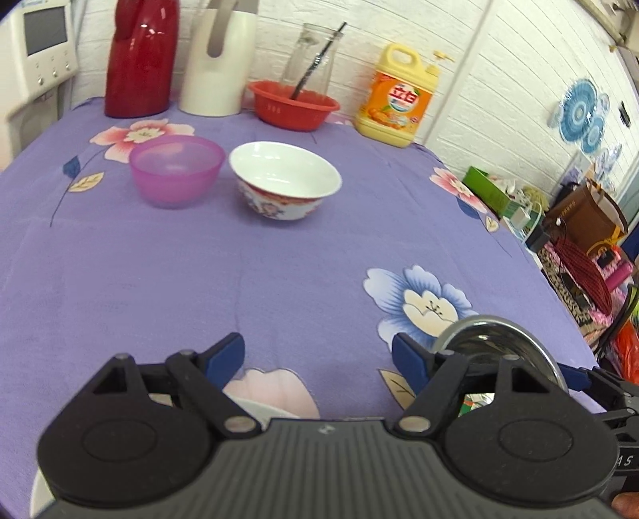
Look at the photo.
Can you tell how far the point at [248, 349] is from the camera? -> 18.8 centimeters
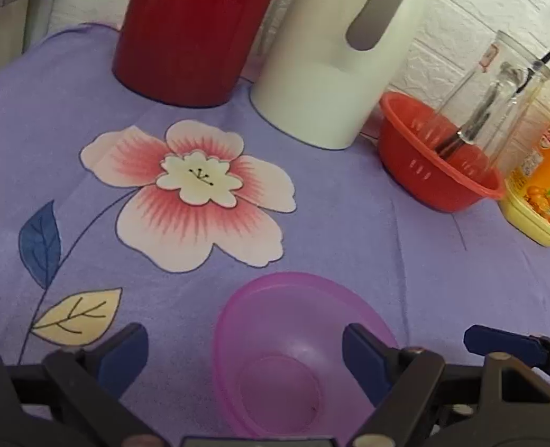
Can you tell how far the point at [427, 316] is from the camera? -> 28.9 centimeters
